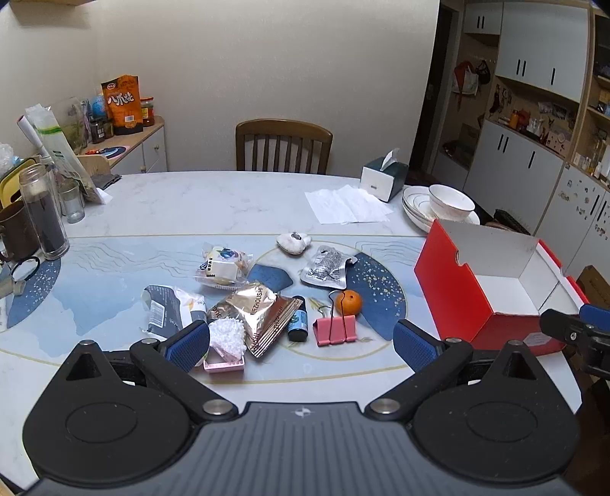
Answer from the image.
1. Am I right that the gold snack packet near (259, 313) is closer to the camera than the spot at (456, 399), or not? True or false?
false
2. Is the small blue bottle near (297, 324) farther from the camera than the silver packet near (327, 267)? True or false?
false
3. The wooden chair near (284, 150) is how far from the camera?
1345 millimeters
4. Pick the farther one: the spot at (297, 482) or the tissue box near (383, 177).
the tissue box near (383, 177)
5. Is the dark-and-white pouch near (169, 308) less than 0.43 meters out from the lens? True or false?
true
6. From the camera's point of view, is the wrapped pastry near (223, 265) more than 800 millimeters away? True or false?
false
